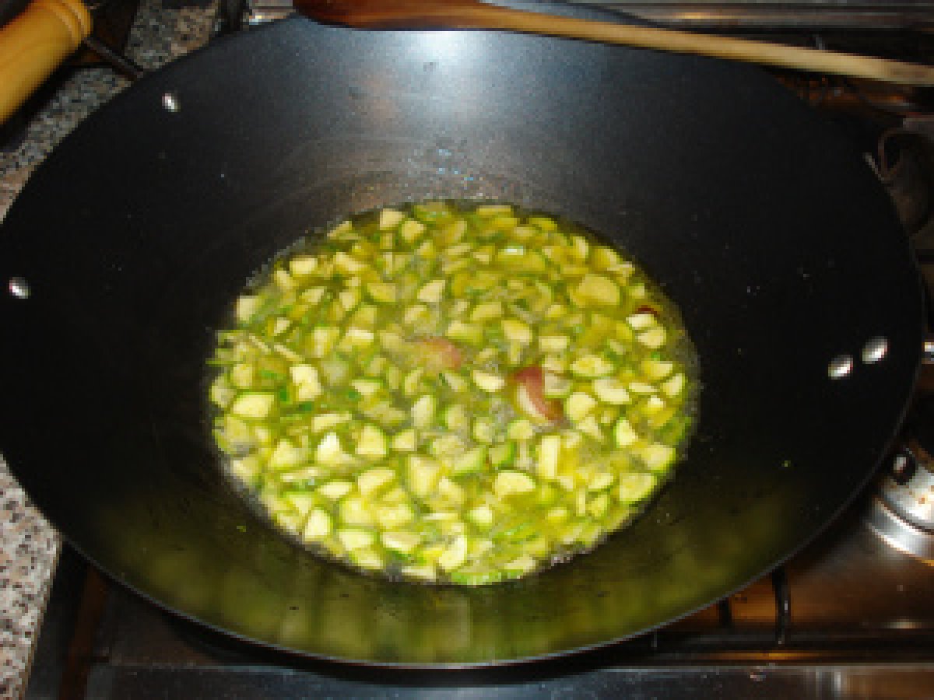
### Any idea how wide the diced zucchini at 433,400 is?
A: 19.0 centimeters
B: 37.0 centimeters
A

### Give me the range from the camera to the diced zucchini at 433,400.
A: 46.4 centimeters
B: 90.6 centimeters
A

